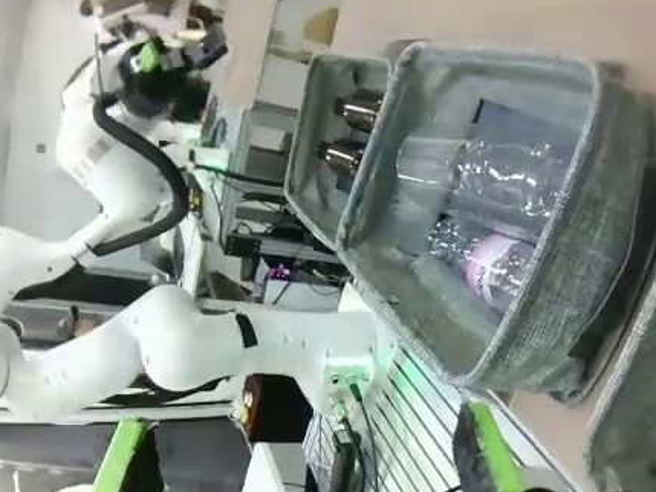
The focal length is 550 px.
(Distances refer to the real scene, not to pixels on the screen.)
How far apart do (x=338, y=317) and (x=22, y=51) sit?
4.98 metres

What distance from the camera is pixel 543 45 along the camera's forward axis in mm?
455

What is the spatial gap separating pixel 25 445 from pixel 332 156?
3.08m

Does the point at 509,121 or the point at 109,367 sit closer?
the point at 509,121

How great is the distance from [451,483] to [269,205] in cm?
191.5

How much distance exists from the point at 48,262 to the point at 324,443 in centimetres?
61.7

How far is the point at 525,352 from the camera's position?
1.048ft

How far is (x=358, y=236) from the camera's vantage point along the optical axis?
1.882 feet

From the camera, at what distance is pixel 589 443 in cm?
26.0

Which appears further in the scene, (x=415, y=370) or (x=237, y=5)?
(x=237, y=5)

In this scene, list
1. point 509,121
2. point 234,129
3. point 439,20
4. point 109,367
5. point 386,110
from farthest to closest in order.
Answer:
point 234,129 → point 109,367 → point 439,20 → point 386,110 → point 509,121

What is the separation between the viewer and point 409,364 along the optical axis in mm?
841

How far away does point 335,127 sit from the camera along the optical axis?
0.85 metres

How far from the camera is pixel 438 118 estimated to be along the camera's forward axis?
552mm

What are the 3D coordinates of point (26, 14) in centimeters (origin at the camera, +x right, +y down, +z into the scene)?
(-275.8, -220.9, 433.6)

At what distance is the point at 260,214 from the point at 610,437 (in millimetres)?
2268

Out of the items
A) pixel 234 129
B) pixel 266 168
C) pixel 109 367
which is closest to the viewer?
pixel 109 367

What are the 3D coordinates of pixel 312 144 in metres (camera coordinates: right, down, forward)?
(-0.023, -0.157, 0.848)

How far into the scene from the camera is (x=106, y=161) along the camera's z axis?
72.9cm

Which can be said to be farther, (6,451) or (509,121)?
(6,451)

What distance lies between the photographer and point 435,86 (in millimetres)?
541

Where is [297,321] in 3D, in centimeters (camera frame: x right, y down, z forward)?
(-5.0, 12.5, 91.2)

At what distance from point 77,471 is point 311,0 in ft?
11.24
